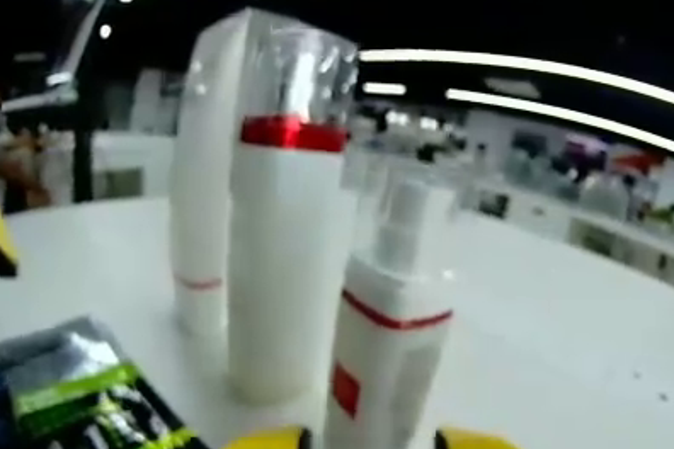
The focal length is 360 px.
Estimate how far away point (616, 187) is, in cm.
262.8
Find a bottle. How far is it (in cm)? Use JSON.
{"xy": [394, 315], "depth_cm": 9.9}
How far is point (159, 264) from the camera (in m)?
0.295
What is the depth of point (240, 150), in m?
0.137
